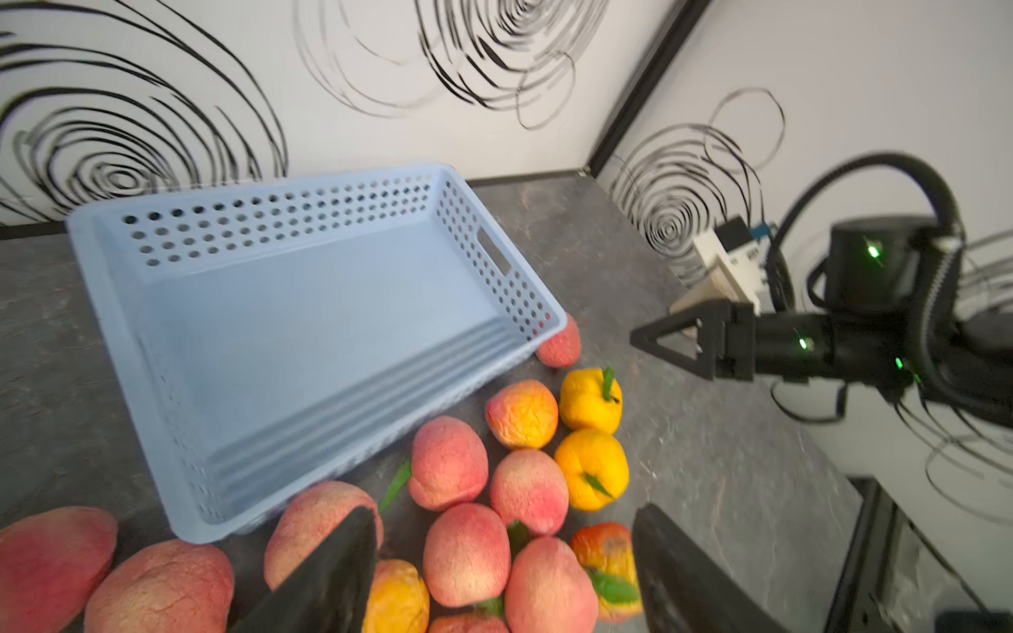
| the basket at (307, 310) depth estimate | 36.4 cm |
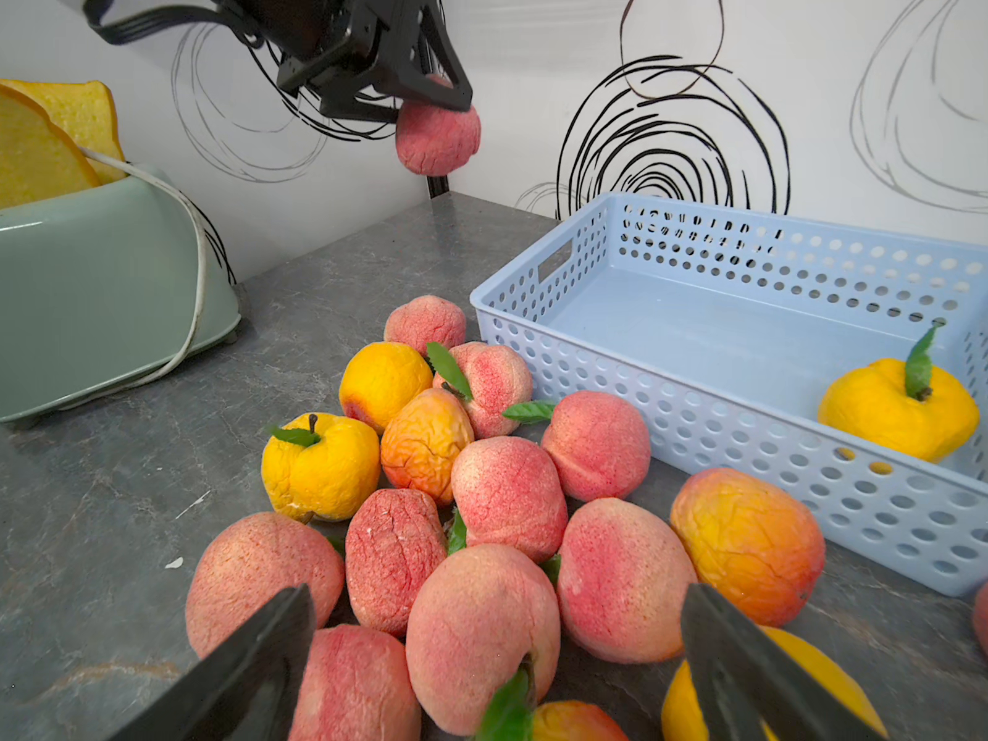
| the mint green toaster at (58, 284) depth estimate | 34.7 cm |
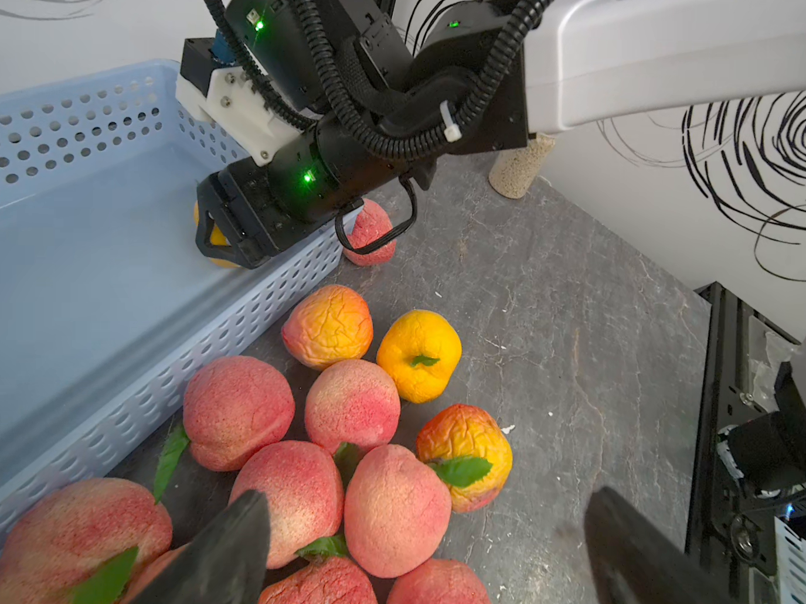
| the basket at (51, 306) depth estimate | 30.2 cm |
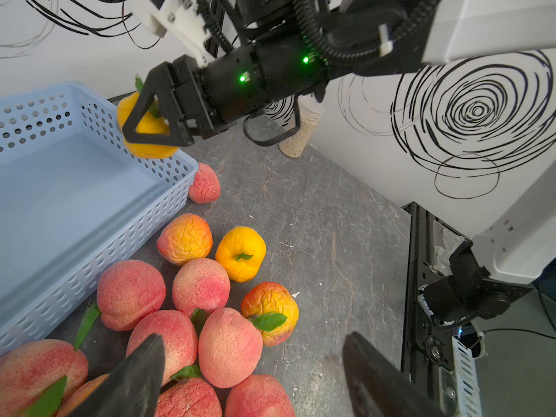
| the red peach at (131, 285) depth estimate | 24.1 cm |
